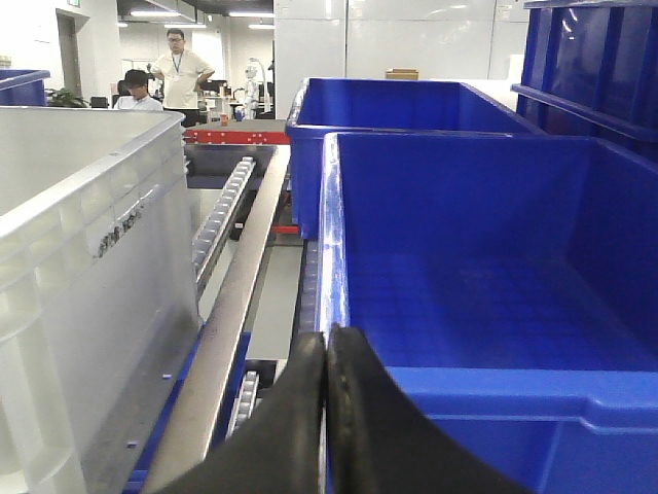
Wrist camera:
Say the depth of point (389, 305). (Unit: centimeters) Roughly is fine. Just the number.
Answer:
57
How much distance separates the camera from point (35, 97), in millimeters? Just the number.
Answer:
1026
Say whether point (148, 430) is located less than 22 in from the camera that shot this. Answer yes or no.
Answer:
Yes.
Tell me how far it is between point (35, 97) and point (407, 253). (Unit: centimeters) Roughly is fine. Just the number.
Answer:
82
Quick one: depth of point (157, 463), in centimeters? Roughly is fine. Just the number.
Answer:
33
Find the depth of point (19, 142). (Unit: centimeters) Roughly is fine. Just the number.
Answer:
48
